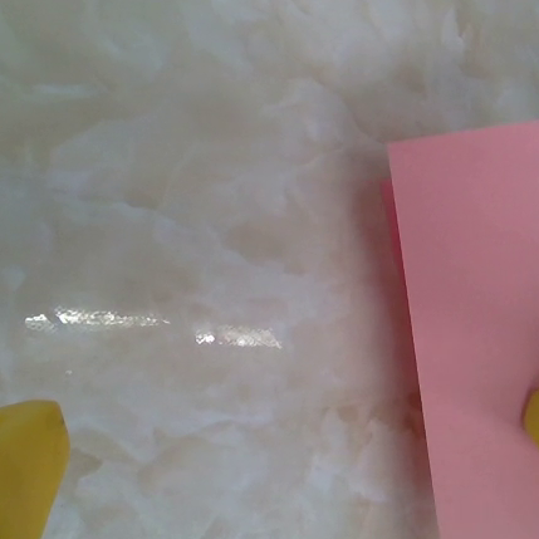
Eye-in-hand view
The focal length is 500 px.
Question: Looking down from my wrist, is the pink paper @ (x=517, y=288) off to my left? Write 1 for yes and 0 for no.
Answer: 0

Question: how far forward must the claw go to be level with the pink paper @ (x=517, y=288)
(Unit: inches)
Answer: 2.7in

